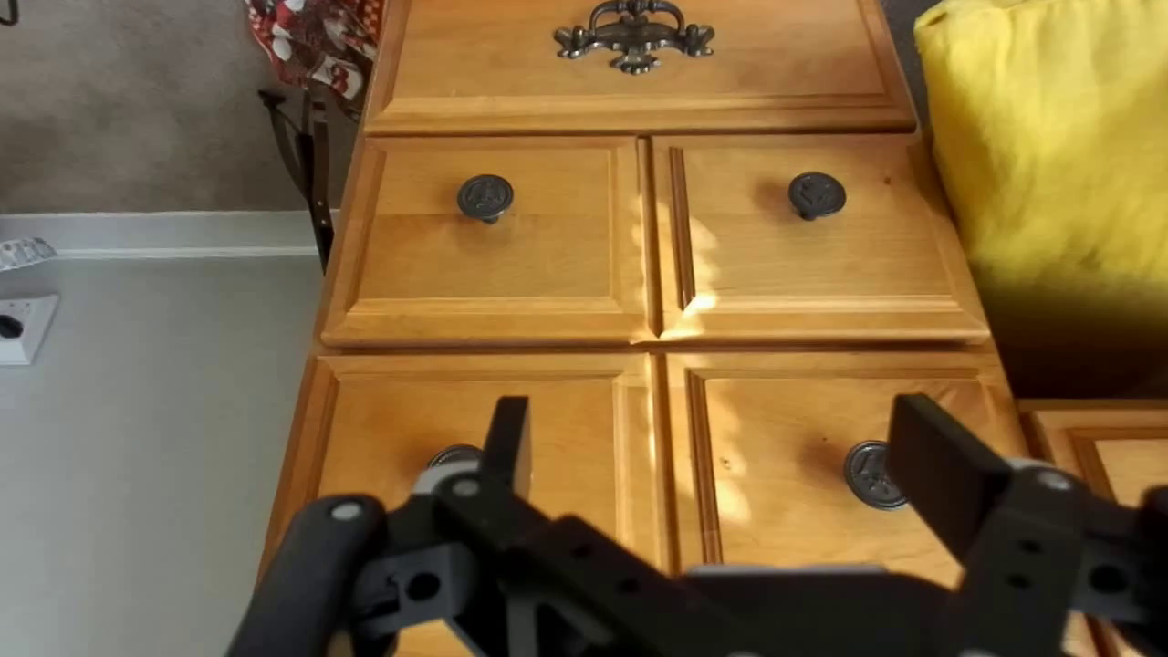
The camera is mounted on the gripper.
Two boxes are each made to snugly fit one item, the inner top-row drawer at pixel [529, 240] or the round dark knob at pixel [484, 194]. Which box is made for the inner top-row drawer at pixel [529, 240], the bigger box or the smaller box?
Answer: The bigger box.
Bucketing x into two bins where bin 0 is the left half, which does the part of the topmost drawer at pixel [800, 69] fall in, column 1 or column 0?
Answer: Column 1.
Which vertical edge of the frame is the closest one to the topmost drawer at pixel [800, 69], right or left?
Answer: Right.
If a gripper is opened to exactly fit the inner top-row drawer at pixel [529, 240] and then used on the round dark knob, would the opening be too wide or too narrow?
Answer: Too wide.
